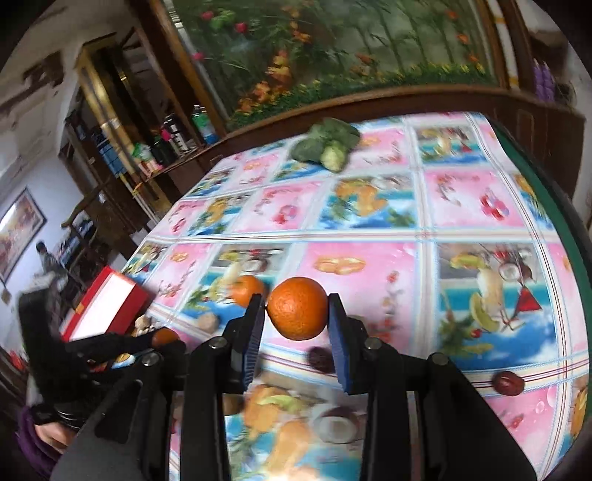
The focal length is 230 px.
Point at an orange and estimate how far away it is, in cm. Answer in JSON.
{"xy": [296, 304], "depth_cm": 11.9}
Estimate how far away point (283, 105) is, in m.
1.169
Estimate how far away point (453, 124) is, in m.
0.322
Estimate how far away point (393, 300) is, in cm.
17.9
